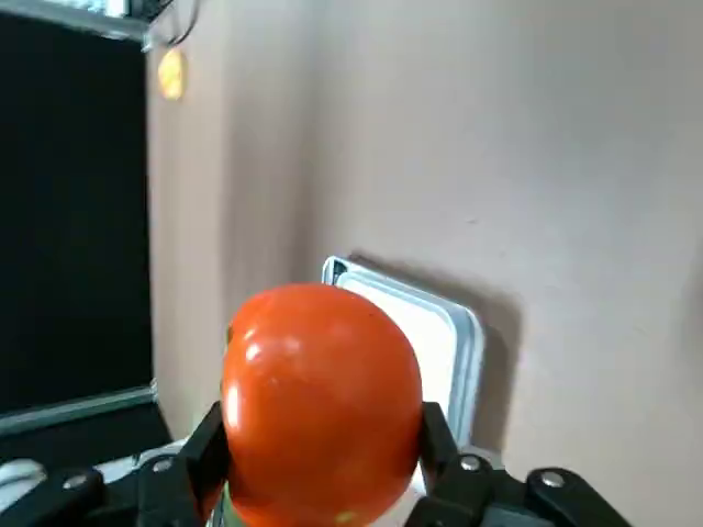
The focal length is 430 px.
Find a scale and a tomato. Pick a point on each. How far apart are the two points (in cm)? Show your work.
Scale: at (423, 323), depth ≈ 30.4 cm
Tomato: at (321, 401), depth ≈ 11.1 cm
Offset across the image ≈ 5.9 cm
Depth offset = 30.4 − 11.1 = 19.3 cm
Total distance = √(offset across the image² + depth offset²) = √(5.9² + 19.3²) = 20.2 cm
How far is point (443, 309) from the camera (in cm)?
29.1
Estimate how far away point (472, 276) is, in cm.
31.1
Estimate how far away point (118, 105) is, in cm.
114.4
